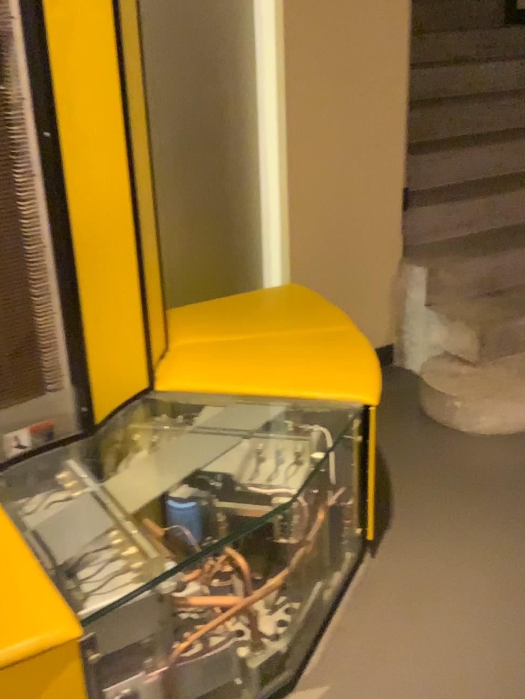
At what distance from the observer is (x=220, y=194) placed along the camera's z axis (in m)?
3.13

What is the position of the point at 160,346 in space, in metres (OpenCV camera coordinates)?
(-0.29, -0.01, 2.46)

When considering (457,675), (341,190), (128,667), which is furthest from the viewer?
(341,190)

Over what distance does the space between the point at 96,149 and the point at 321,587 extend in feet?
3.87

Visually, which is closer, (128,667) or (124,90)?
(128,667)

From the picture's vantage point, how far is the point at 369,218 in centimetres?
329

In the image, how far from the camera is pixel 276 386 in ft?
7.34

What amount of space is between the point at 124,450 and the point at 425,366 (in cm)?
142

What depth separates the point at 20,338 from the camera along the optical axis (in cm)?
189

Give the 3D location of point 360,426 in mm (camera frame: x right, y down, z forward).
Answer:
(262, 205, 2269)

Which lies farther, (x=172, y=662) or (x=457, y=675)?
(x=457, y=675)

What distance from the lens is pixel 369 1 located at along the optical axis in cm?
303

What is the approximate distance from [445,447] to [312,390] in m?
0.89

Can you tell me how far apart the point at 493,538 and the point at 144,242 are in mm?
1277

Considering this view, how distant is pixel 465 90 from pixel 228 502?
11.7ft

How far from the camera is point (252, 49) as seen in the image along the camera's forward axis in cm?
299

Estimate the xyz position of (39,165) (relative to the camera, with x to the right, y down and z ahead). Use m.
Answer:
(-0.46, -0.38, 1.80)

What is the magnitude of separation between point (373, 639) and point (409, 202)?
2207mm

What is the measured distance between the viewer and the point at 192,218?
3.09m

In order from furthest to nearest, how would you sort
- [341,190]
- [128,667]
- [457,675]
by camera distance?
[341,190], [457,675], [128,667]

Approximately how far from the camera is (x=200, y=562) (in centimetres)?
186

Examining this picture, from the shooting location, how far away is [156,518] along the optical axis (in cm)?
182
